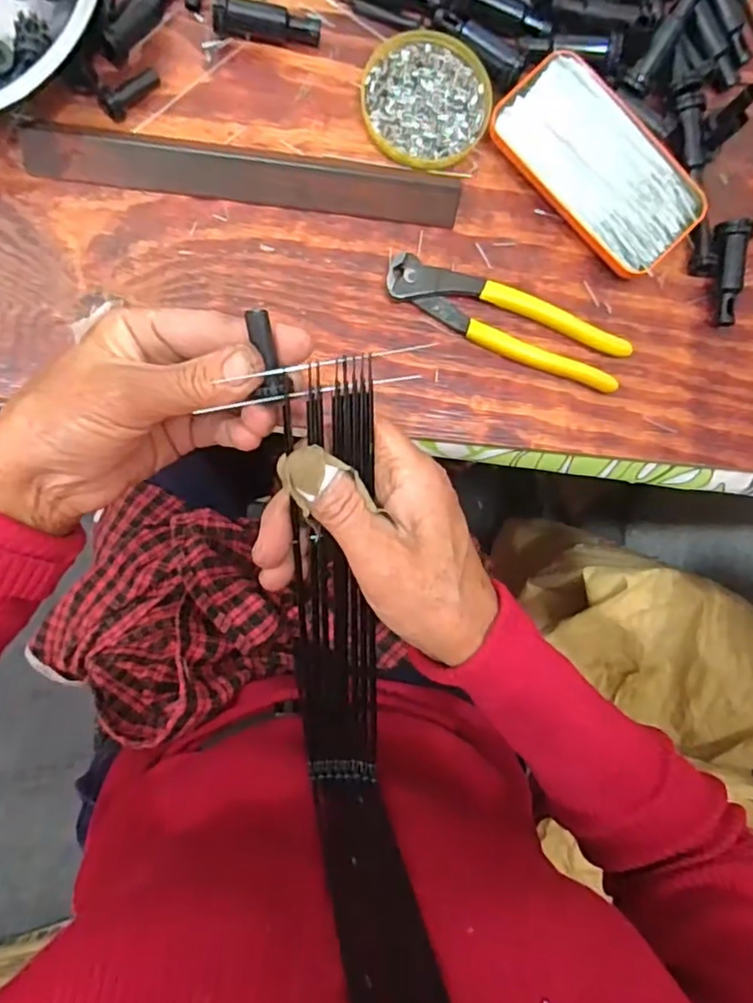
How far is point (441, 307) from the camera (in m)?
0.393
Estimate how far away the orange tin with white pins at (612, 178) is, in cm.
40.3
